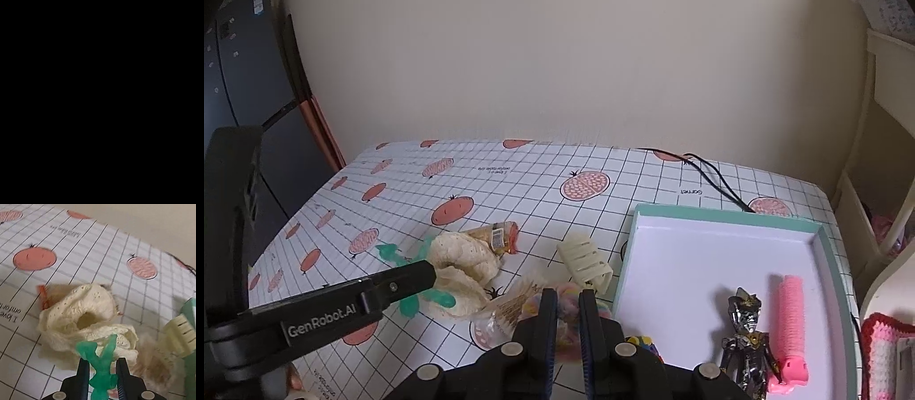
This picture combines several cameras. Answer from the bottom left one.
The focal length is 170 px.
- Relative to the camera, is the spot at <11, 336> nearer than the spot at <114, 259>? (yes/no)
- yes
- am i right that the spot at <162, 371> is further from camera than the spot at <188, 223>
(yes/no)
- no
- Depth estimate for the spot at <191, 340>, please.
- roughly 189 millimetres
